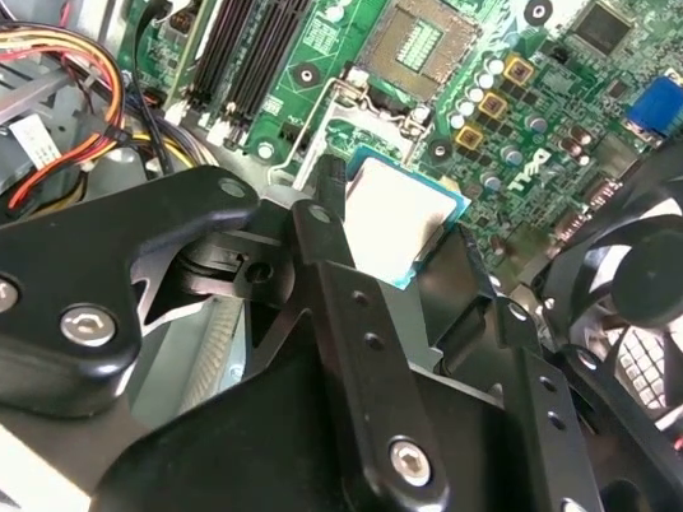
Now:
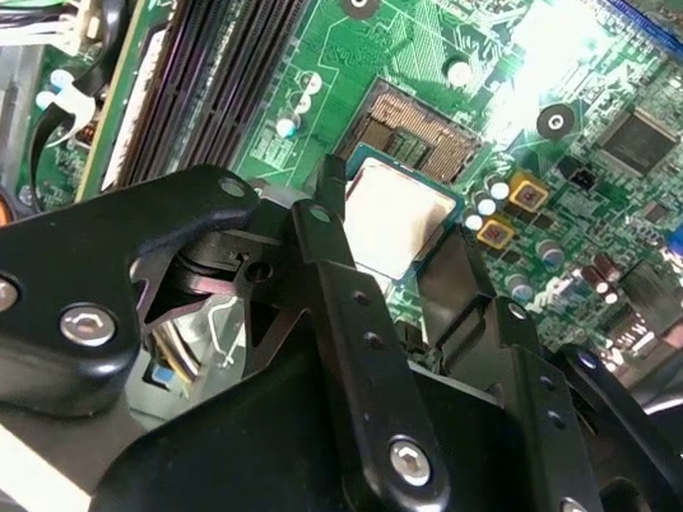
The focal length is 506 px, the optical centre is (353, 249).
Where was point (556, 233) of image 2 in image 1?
[540, 108]
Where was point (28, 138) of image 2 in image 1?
[133, 25]
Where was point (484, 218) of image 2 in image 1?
[484, 91]
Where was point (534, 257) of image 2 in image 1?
[523, 130]
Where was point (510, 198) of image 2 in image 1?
[504, 73]
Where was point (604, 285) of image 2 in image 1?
[578, 148]
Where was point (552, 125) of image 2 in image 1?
[536, 14]
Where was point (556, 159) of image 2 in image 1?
[539, 43]
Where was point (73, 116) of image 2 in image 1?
[168, 7]
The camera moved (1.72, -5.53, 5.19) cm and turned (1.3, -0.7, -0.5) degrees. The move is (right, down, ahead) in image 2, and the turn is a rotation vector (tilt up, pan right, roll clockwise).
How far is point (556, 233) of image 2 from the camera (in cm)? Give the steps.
Same point in image 1: (540, 108)
Lens distortion: small
With the camera's turn undone = (540, 108) rotated by (-1.3, 0.7, 0.5) degrees = (547, 121)
Shift in y = 121 - 233 = -112 px
Pixels from centre = 121 - 249 = -128 px
Depth = (focal length * move down - pixels from centre * move ahead) / shift = (506 * (-5.53) - (-128) * 5.19) / (-112) = (-2798.18 - (-664.32)) / (-112) = -2133.86 / (-112) = 19.1 cm
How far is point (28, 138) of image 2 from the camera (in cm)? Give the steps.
Same point in image 1: (133, 25)
Lens distortion: small
With the camera's turn undone = (133, 25) rotated by (-1.3, 0.7, 0.5) degrees = (144, 38)
Shift in x = 144 - 28 = 116 px
Pixels from centre = 144 - 353 = -209 px
Depth = (focal length * move right - pixels from centre * move ahead) / shift = (506 * 1.72 - (-209) * 5.19) / 116 = (870.32 - (-1084.71)) / 116 = 1955.03 / 116 = 16.9 cm
